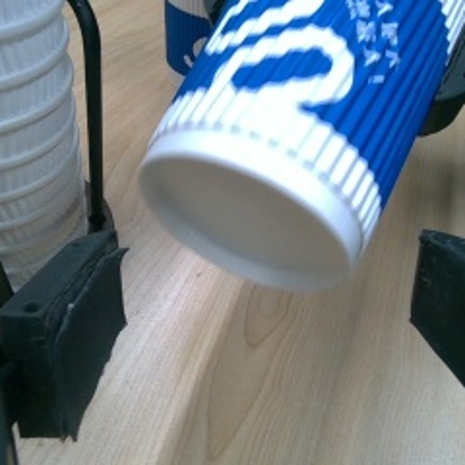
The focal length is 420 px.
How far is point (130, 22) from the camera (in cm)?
42.4
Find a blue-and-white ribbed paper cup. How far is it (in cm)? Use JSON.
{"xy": [287, 132], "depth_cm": 8.1}
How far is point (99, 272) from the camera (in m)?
0.083
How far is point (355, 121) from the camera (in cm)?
8.5
